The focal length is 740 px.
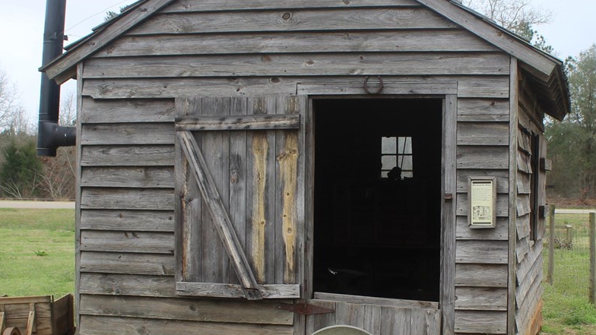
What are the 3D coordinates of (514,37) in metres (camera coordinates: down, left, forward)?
(-1.04, -1.74, 5.90)

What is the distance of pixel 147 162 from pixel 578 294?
903 centimetres

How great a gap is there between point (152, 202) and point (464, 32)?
309 cm

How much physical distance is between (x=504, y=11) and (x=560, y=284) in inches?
1004

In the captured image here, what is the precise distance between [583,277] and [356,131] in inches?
255

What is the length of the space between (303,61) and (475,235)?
2056 mm

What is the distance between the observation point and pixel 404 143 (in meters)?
11.7

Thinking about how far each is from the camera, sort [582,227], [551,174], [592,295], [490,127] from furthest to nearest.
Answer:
[551,174] > [582,227] > [592,295] > [490,127]

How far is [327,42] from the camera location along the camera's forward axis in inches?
249

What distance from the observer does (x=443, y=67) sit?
605 centimetres

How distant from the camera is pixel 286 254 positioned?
6.25 m

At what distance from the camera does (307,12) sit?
6415 millimetres

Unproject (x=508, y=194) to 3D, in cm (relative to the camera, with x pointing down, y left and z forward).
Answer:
(22, -170, 589)

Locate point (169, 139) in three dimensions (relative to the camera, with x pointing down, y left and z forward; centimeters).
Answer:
(-25, 113, 668)

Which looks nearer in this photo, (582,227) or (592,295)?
(592,295)

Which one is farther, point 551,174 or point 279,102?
point 551,174

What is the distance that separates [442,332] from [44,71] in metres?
4.32

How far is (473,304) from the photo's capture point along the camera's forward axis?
19.4 ft

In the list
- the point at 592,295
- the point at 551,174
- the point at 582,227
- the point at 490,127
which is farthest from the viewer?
the point at 551,174

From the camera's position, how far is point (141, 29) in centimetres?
681

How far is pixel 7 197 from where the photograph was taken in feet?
138

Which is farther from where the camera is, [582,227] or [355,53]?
[582,227]

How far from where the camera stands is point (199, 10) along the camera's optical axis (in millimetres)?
6662
